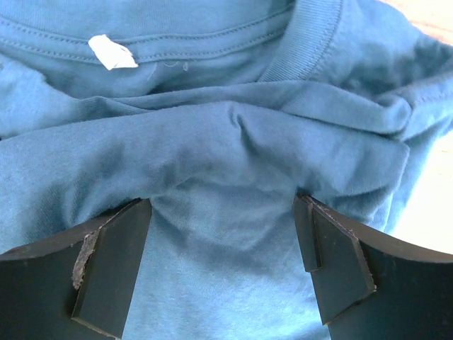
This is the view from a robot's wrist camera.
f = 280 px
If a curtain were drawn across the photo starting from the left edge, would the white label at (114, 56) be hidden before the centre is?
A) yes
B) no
A

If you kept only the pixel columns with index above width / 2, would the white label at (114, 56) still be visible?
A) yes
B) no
B

